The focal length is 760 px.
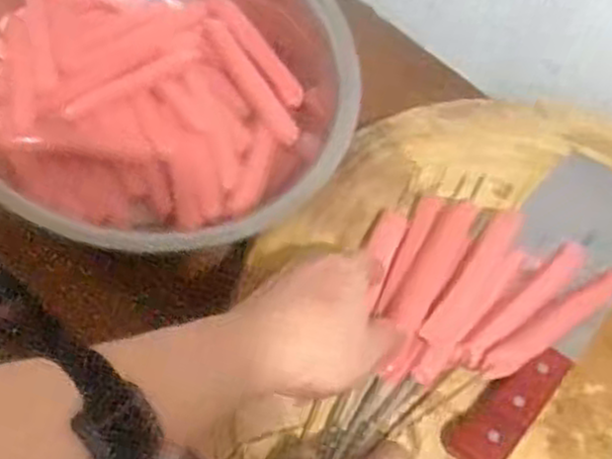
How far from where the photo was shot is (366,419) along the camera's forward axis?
48.3 centimetres

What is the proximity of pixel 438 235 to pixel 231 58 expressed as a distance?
0.223m

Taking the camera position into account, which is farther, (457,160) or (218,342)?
(457,160)

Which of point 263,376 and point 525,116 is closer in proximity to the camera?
point 263,376

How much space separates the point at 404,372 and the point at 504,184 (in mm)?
177

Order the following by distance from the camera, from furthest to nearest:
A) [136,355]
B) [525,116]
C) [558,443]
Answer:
[525,116] → [558,443] → [136,355]

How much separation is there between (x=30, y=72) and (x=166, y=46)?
11.6cm

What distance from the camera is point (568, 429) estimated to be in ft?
1.735

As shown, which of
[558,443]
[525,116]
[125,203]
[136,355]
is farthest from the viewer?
[525,116]

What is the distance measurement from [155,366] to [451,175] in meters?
0.314

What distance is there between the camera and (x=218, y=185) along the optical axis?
60.9cm

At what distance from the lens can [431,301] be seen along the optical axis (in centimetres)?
51.6

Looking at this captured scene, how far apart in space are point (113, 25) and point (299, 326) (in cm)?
34.7

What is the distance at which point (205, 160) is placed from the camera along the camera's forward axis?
61.2 cm

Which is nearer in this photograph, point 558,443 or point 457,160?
point 558,443

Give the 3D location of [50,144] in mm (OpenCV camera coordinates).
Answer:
(-195, -67, 565)

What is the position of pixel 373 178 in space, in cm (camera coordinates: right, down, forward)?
(4.3, -3.5, 58.3)

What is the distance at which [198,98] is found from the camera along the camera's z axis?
2.044 feet

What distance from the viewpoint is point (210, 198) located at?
603 millimetres

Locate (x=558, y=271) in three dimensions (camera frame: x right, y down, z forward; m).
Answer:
(0.157, 0.030, 0.558)

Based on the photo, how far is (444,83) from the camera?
710 mm

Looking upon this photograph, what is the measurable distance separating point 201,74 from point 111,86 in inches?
2.93

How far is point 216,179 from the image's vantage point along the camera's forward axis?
61.0 cm
